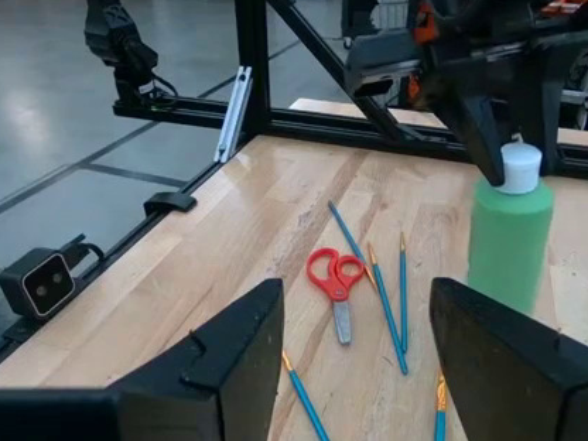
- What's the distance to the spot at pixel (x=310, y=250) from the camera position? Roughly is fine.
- ~48 cm
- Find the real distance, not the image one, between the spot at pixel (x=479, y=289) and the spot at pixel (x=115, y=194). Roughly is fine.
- ~227 cm
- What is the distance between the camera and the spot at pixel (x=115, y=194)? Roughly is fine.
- ~233 cm
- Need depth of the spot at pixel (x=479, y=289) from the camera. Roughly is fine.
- ~32 cm
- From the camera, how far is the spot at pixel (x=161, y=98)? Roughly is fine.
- ~83 cm
